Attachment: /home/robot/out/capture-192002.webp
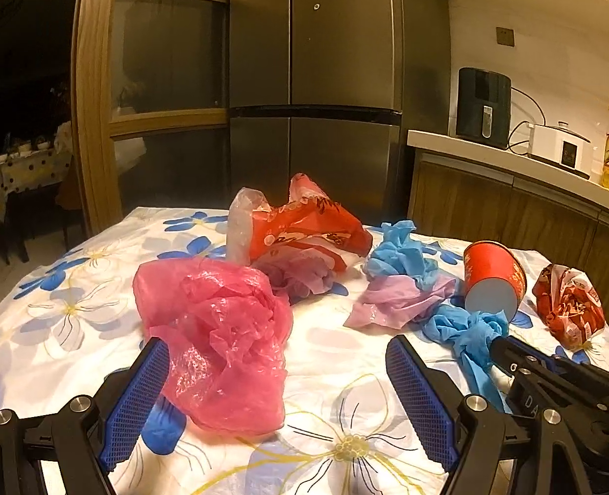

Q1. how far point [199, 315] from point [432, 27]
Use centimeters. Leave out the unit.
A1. 124.3

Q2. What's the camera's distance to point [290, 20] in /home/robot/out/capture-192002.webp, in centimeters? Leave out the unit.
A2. 80.3

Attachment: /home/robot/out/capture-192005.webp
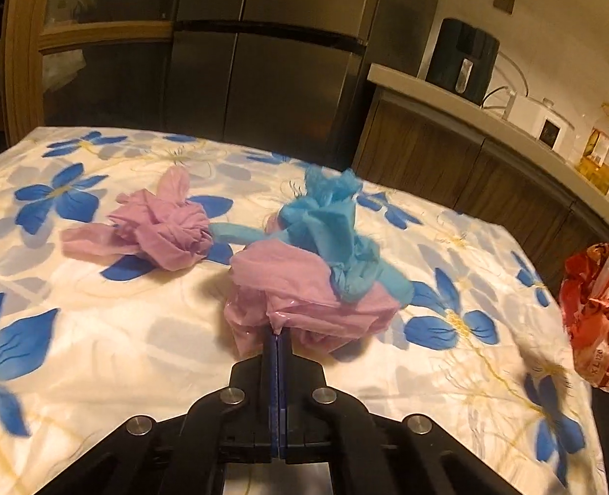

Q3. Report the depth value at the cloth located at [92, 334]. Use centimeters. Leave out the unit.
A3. 11.5

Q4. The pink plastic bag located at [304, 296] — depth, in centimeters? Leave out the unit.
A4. 12.4

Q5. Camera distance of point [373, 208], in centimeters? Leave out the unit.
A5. 29.9

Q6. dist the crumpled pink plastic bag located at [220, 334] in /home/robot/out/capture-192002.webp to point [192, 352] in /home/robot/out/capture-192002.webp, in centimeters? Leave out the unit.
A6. 2.5

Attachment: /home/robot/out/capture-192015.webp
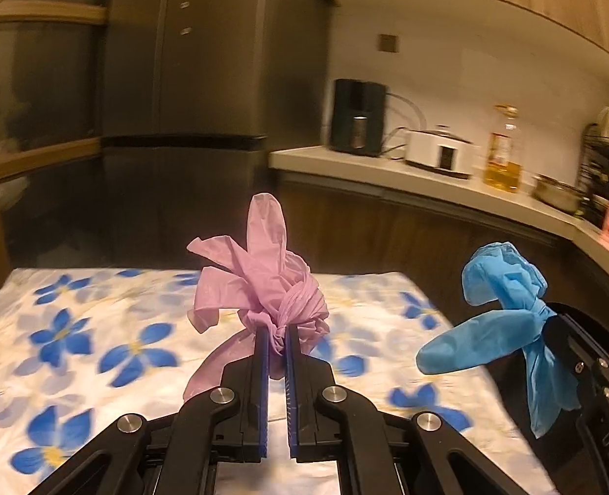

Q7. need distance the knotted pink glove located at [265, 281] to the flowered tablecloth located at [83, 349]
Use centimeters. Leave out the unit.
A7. 29.0

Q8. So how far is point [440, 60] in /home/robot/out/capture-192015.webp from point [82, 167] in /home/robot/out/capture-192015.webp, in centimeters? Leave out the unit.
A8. 164.1

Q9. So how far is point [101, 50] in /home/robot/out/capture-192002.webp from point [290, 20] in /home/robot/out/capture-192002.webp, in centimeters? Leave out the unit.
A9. 65.3

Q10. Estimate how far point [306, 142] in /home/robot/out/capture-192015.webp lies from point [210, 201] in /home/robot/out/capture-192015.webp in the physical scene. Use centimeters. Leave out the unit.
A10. 50.5

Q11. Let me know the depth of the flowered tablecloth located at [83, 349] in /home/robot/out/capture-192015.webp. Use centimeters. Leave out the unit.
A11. 26.7

